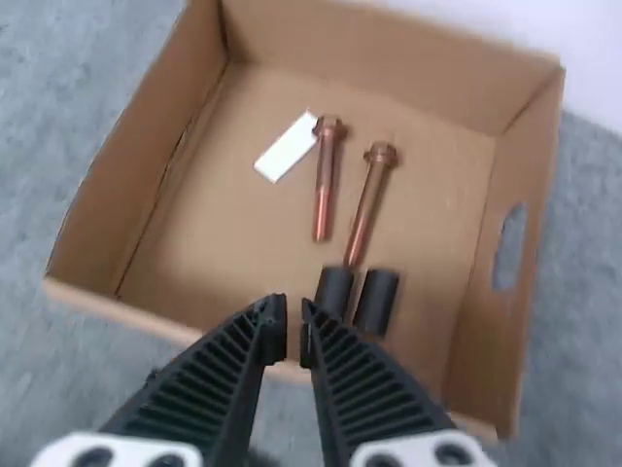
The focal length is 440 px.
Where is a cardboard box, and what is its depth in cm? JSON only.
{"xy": [176, 235], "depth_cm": 24.4}
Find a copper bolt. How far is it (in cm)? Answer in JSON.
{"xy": [381, 156], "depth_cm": 25.2}
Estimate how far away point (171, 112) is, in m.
0.235
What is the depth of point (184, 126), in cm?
25.3
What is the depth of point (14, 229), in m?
0.239
